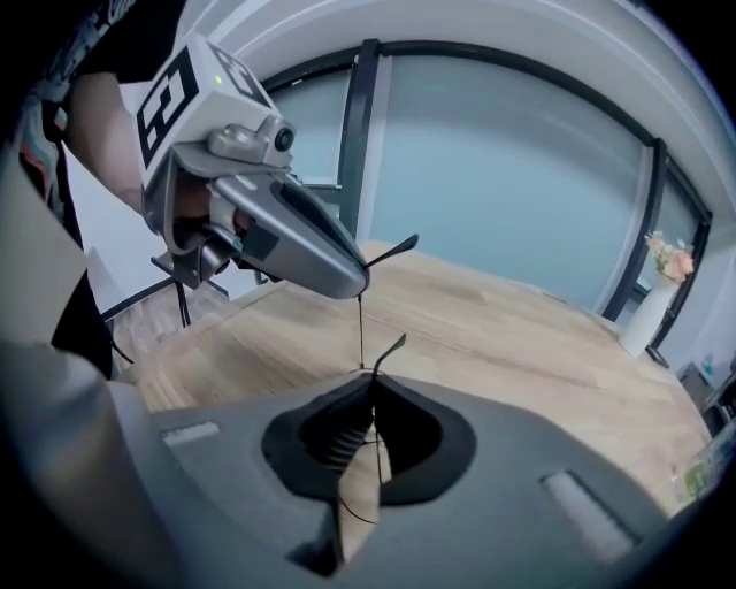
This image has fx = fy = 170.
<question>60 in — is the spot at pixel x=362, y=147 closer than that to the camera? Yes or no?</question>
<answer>Yes</answer>
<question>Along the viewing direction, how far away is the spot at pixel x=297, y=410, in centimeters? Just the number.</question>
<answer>5.9</answer>
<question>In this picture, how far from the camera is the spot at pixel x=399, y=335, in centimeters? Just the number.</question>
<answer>21.9</answer>
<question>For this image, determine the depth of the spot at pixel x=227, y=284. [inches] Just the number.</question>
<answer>60.8</answer>
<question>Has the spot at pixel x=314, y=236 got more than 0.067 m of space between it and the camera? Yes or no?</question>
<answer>Yes</answer>
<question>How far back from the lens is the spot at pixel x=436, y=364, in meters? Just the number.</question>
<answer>0.182</answer>
